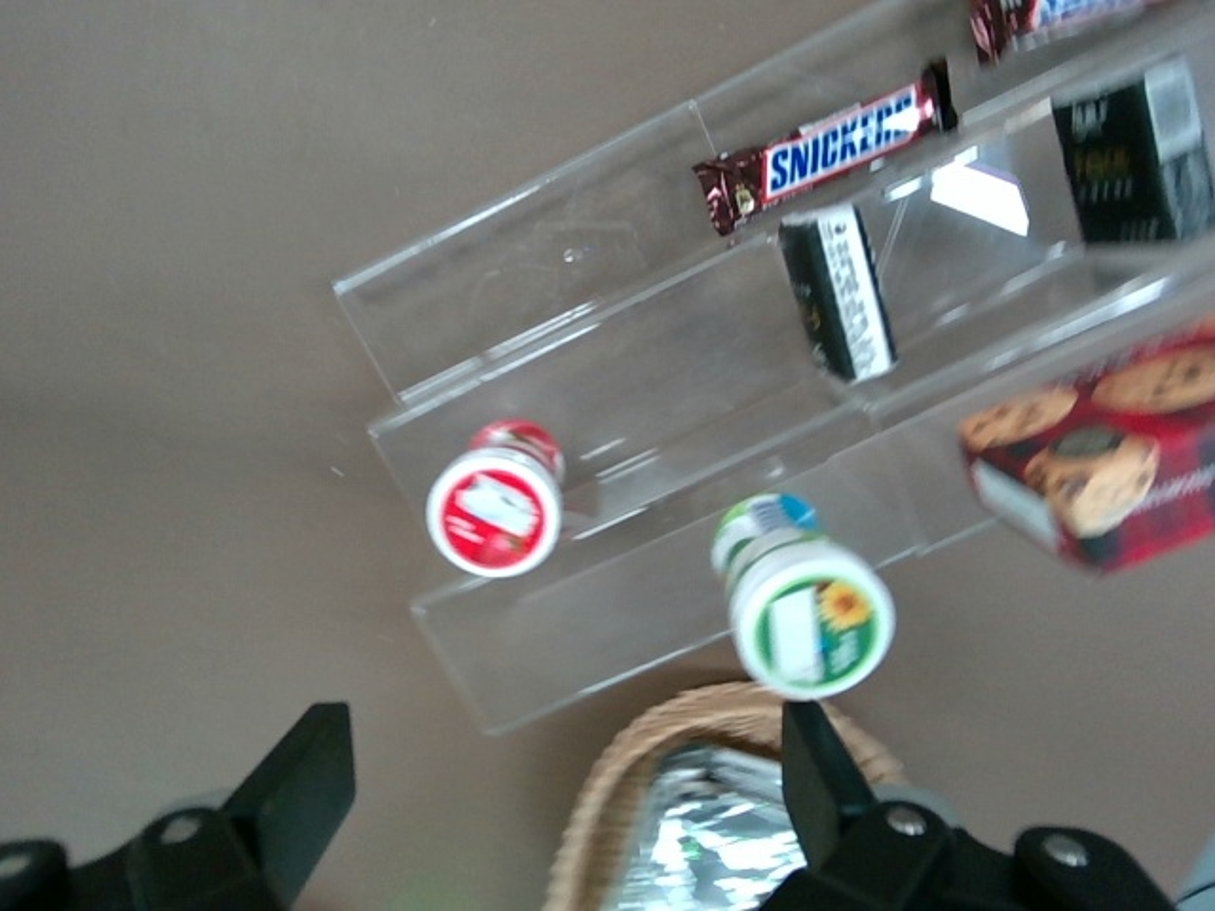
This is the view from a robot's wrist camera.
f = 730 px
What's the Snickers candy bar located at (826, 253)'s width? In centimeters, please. 4 cm
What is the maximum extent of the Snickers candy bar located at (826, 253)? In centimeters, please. 8 cm
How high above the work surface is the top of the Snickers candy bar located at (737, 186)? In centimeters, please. 5 cm
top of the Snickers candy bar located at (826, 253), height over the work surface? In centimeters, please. 14 cm
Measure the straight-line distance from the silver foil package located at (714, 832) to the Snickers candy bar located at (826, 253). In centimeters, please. 37 cm
